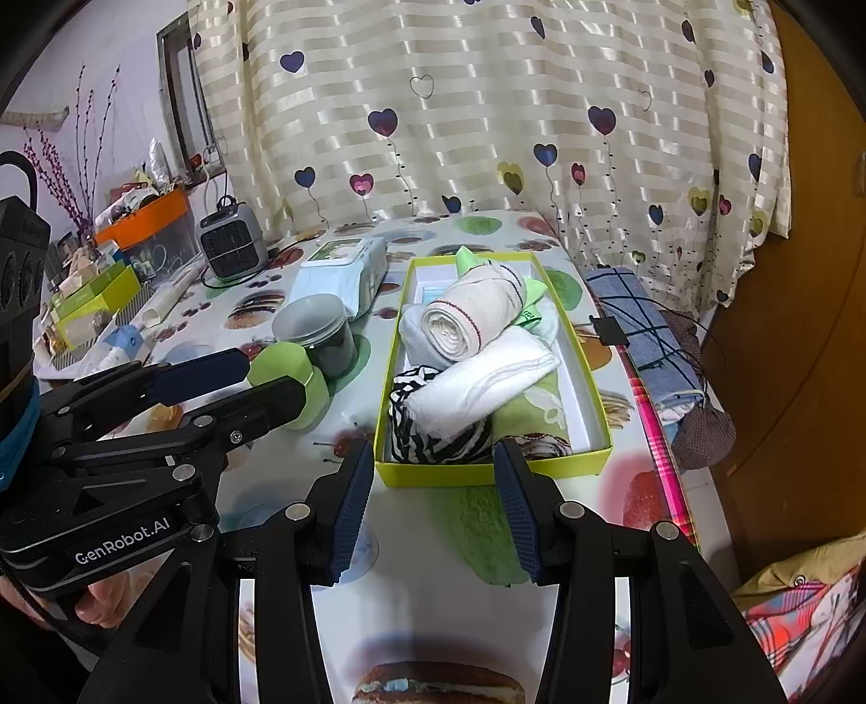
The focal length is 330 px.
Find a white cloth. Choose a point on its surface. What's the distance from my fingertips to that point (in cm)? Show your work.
Where the fingertips would meet: at (433, 455), depth ≈ 12.9 cm
White cloth: at (470, 389), depth ≈ 19.8 cm
Forward = object depth - fingertip depth = 19.8 - 12.9 = 6.9 cm
Right of the fingertips ≈ 2.3 cm
Down from the fingertips ≈ -2.1 cm
Distance = sqrt(forward^2 + right^2 + down^2) = sqrt(6.9^2 + 2.3^2 + (-2.1)^2) = 7.6 cm
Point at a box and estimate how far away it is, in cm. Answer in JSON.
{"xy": [428, 272], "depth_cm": 40.1}
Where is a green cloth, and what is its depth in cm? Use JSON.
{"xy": [533, 416], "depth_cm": 19.8}
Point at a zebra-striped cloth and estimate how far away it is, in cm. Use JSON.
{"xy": [413, 445], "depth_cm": 20.2}
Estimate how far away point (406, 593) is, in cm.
16.0
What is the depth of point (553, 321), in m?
0.272
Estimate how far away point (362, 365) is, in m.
0.313
